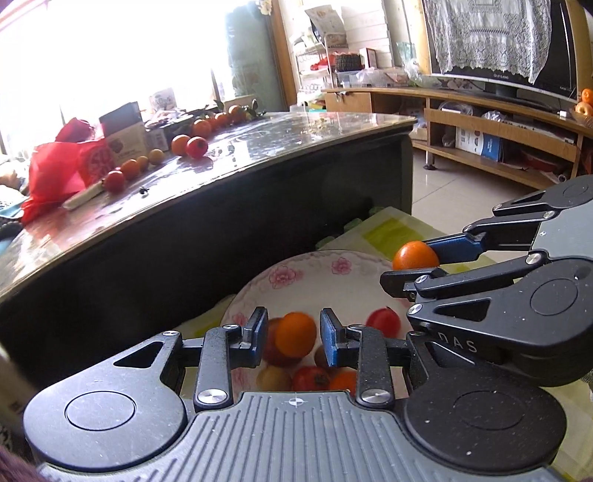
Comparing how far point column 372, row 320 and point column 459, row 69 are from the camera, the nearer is point column 372, row 320.
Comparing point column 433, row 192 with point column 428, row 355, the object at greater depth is point column 433, row 192.
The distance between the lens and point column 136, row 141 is 17.9 inches.
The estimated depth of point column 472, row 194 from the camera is 37.6 inches.
